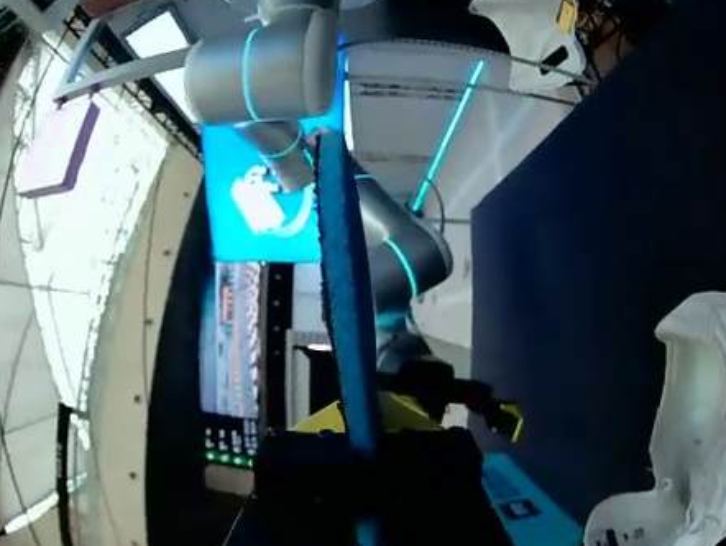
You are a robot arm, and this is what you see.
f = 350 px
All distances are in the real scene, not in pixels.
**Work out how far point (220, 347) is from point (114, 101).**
471 centimeters

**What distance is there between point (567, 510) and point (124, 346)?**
616 centimeters

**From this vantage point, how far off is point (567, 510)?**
38 centimeters

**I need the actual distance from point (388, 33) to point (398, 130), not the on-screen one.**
269 centimeters

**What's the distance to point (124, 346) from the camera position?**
471 centimeters

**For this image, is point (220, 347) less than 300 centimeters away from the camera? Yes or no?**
No

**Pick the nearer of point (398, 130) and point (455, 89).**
Point (455, 89)

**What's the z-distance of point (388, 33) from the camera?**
154 centimeters

